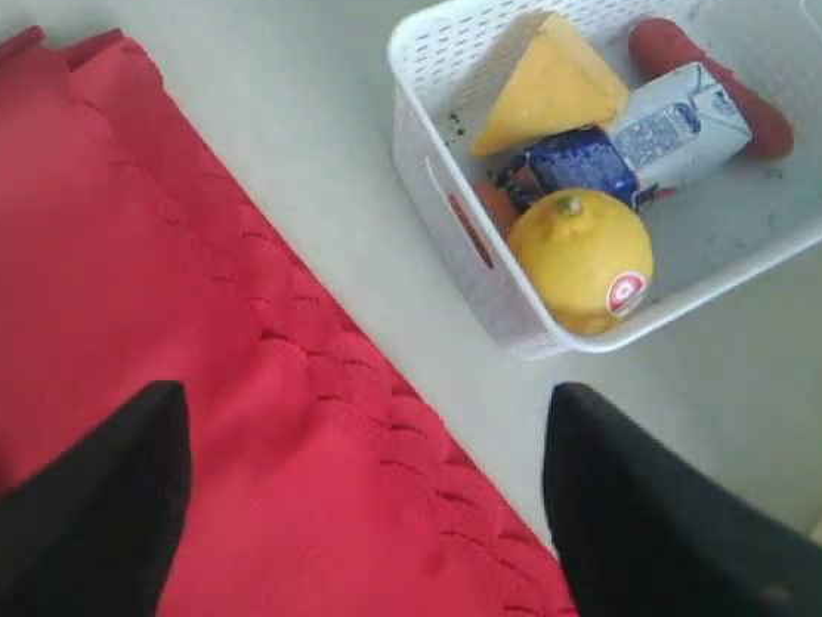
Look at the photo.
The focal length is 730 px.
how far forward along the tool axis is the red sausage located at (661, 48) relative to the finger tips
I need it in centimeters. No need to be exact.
27 cm forward.
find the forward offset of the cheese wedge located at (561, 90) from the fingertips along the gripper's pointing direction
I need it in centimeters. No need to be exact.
21 cm.
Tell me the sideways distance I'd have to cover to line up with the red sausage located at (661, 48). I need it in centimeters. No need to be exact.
Probably 15 cm right.
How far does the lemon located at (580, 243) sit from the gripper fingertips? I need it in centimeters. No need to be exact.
That's about 15 cm.
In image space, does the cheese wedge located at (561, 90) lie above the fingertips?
Yes.
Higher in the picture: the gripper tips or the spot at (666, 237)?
In the picture, the spot at (666, 237) appears higher than the gripper tips.
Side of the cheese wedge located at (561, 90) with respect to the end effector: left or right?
For the cheese wedge located at (561, 90), it's right.
